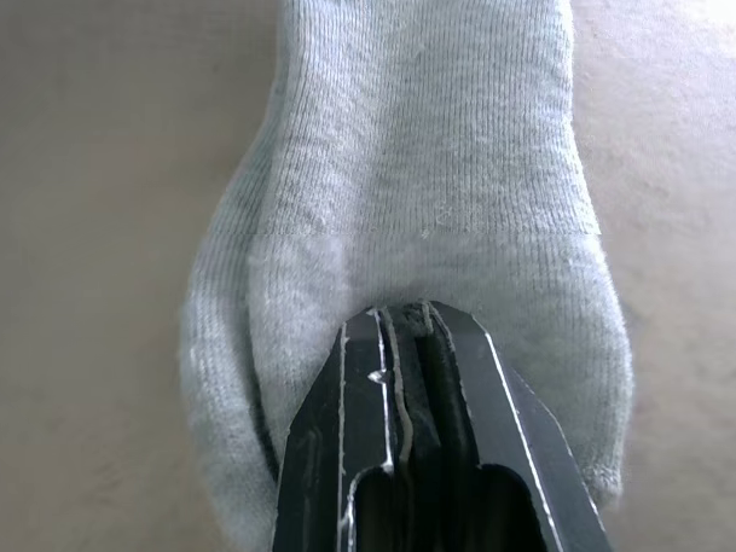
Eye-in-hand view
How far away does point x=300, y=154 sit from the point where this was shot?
Approximately 10.1 centimetres.
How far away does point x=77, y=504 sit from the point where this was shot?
Approximately 8.0 centimetres.
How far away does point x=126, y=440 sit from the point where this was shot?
Approximately 8.2 centimetres.
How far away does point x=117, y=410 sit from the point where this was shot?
Approximately 8.4 centimetres.
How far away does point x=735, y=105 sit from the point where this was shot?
Approximately 12.6 centimetres.
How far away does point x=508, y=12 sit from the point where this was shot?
Approximately 11.5 centimetres.
